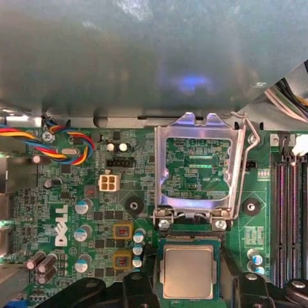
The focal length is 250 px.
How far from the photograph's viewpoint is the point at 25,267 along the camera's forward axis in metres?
0.161

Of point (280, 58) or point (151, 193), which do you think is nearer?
point (280, 58)

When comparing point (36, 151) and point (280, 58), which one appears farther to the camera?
point (36, 151)

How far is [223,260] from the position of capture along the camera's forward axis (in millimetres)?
138

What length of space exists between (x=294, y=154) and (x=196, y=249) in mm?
82

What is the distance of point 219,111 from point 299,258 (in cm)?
10.5

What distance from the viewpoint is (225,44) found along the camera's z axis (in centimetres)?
6.3

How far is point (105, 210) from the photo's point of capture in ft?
0.541

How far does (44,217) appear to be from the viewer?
6.59 inches

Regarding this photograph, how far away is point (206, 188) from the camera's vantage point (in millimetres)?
161

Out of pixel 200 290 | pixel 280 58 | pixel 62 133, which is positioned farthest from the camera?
pixel 62 133

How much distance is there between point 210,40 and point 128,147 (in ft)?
0.333

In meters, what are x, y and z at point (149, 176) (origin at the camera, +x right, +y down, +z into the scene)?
(-0.003, 0.015, 0.164)

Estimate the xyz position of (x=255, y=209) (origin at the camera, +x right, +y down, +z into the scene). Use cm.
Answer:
(6.6, 3.6, 15.8)

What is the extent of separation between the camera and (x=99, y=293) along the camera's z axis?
0.097 m

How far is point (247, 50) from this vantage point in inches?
2.60

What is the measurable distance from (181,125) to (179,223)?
2.54 inches
